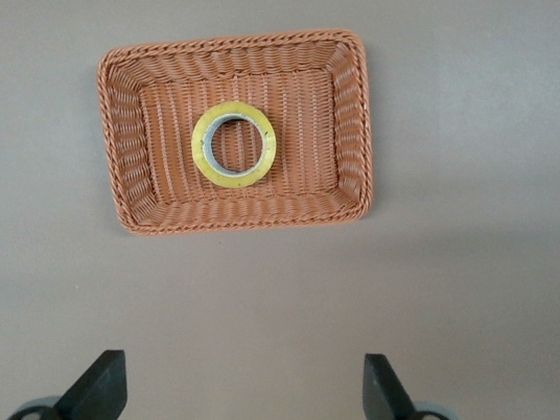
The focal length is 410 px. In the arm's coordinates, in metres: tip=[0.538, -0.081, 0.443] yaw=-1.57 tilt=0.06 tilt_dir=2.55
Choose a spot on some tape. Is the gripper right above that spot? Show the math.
Tape: pixel (229, 111)
Spot straight below the gripper: (273, 224)
Error right in the image ~ -0.054 m
Error up in the image ~ 0.158 m
Image right, in the arm's axes = (cos(yaw), sin(yaw)) = (cos(-1.57), sin(-1.57)) = (0.001, -1.000)
Image up, in the arm's axes = (-sin(yaw), cos(yaw)) = (1.000, 0.001)
Move = error right * image right + error up * image up = -0.054 * (0.001, -1.000) + 0.158 * (1.000, 0.001) = (0.158, 0.054) m
Target = tip + move = (0.538, -0.081) + (0.158, 0.054) = (0.696, -0.027) m
Distance to move = sqrt(0.158**2 + 0.054**2) = 0.167 m
Lined up (within 0.02 m)? 0.167 >= 0.02, so no
